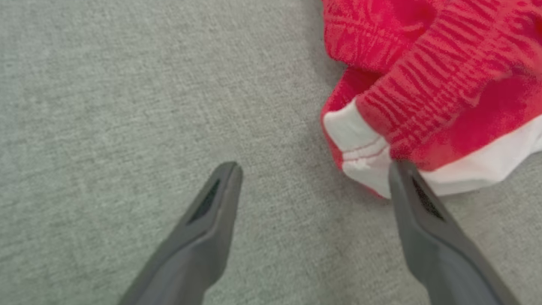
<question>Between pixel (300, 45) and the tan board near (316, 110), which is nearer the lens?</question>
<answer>not in view</answer>
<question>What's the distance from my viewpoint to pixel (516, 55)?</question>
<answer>3.5in</answer>
